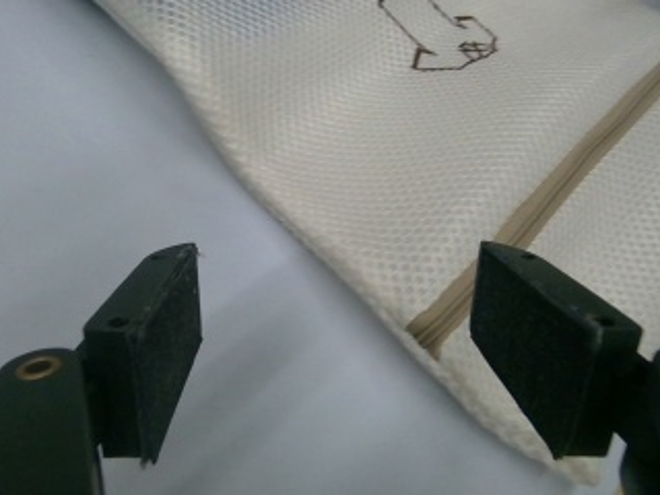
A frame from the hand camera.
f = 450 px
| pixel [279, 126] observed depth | 19 cm. |
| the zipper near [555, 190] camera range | 20 cm. |
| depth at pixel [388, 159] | 20 cm. |
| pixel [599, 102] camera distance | 24 cm. |
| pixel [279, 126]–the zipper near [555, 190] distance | 12 cm. |
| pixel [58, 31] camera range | 20 cm. |
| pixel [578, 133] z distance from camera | 22 cm. |
